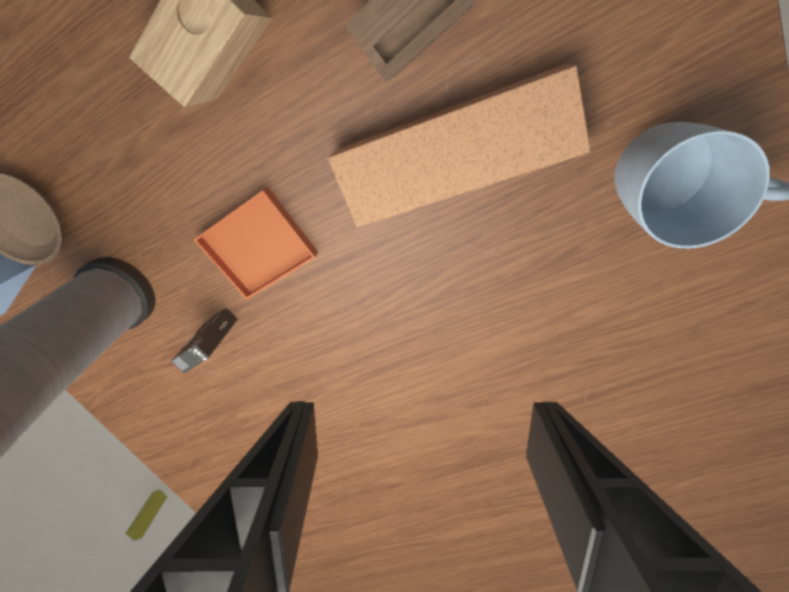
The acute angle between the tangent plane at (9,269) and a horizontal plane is 90°.
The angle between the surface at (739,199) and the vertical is 1°.
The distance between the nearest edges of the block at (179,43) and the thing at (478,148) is 11.1 centimetres.
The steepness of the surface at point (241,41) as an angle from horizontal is 90°.
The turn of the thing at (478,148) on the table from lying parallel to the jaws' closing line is 20°.
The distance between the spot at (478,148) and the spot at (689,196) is 20.7 centimetres.
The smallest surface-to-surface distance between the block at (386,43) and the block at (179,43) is 7.7 centimetres.
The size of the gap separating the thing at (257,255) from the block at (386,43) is 16.7 centimetres.
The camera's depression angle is 60°.
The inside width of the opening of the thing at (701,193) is 8.8 centimetres.
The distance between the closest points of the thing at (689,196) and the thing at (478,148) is 3.4 centimetres.
